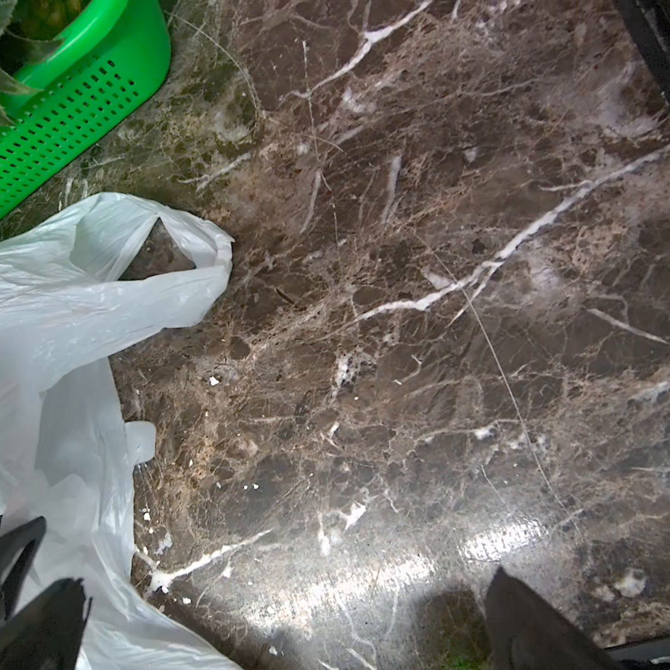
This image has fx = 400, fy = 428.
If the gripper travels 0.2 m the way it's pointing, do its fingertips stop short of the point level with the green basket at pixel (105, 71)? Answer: yep
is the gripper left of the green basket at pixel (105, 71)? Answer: nope
